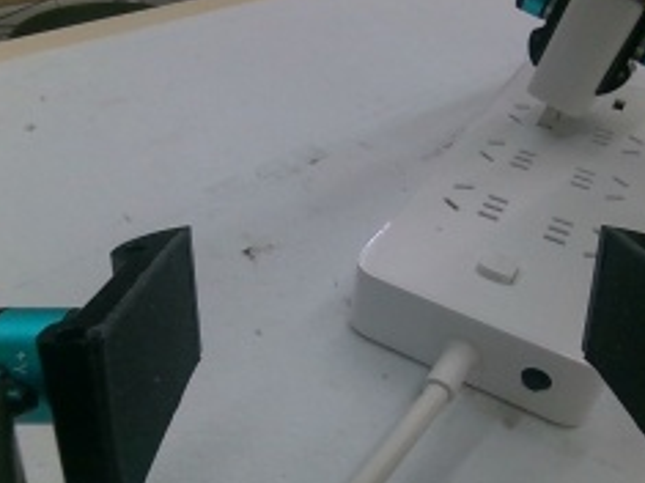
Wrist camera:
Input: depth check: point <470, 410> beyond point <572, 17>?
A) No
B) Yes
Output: A)
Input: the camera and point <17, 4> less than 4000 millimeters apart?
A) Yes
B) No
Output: A)
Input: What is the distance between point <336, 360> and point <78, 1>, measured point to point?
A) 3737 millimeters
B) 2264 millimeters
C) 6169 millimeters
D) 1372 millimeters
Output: B)
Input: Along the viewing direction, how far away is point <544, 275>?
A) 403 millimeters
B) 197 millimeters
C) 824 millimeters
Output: B)
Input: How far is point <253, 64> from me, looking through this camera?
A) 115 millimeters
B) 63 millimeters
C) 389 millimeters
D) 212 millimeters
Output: C)
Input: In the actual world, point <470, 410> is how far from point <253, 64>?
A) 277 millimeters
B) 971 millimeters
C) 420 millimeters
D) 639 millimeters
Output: A)
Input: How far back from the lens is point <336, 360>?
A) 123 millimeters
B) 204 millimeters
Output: B)
